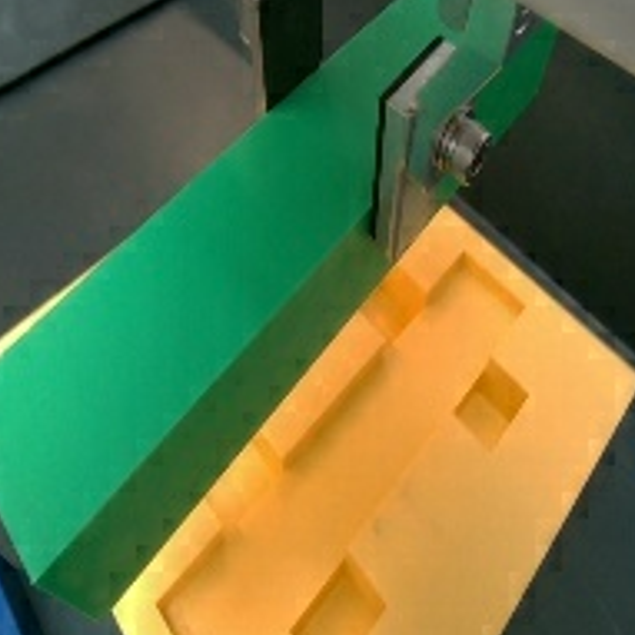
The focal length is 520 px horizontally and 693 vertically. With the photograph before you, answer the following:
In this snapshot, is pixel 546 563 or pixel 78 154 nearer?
pixel 546 563

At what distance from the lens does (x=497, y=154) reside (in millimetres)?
343

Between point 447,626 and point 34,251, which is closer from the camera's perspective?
point 447,626

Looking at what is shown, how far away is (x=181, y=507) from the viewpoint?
123 millimetres

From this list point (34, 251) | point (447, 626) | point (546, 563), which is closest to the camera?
point (447, 626)

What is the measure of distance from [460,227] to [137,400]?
0.231 m

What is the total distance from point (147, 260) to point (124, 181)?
0.291 m

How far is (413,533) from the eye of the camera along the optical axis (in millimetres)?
221

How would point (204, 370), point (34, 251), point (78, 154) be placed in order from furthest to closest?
1. point (78, 154)
2. point (34, 251)
3. point (204, 370)

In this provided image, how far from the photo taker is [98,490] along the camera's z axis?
9.9cm

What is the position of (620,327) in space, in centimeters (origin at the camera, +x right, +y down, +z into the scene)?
(19.0, 0.5, 32.6)

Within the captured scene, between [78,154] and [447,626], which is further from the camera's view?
[78,154]

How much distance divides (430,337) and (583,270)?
0.125 m

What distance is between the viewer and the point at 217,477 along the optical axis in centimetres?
13.1

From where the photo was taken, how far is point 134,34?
46.4cm

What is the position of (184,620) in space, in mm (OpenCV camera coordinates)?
(-54, 92, 214)

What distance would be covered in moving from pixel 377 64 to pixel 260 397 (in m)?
0.081

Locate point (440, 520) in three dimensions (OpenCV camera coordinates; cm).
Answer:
(5.2, 6.4, 22.4)

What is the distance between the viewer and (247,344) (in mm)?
111

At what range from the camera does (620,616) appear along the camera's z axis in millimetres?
260

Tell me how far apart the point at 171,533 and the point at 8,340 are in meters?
0.178

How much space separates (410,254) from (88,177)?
24.8cm

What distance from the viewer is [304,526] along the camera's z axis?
231mm
